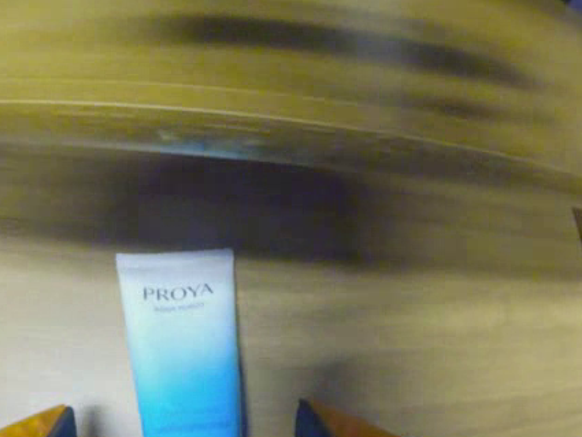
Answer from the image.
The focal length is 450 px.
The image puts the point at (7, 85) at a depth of 8.0cm.
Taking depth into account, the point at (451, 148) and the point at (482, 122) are 1.8cm apart.
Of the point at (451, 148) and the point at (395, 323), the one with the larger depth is the point at (395, 323).
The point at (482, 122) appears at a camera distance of 10.5cm.
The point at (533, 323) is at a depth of 22.1cm.
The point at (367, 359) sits 19.2cm from the camera.
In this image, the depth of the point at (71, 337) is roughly 16.7cm.
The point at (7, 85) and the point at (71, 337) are 13.1cm apart.
